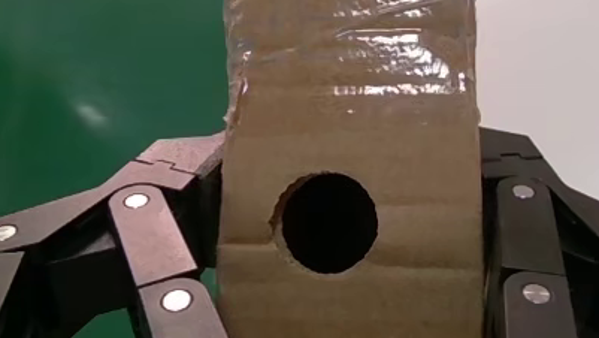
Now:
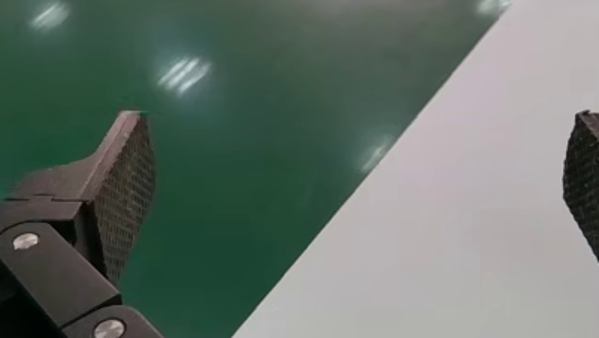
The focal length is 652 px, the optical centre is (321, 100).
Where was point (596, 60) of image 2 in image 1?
out of view
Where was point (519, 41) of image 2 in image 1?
out of view
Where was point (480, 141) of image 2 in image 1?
out of view
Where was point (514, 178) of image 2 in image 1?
out of view
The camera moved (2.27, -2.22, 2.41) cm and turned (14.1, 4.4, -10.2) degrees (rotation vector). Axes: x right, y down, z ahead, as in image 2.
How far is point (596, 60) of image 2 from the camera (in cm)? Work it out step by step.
In image 1: out of view, so can't triangulate
Depth by eye ≈ 68.2 cm
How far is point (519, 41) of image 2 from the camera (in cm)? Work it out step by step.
In image 1: out of view, so can't triangulate
Depth by eye ≈ 71.4 cm
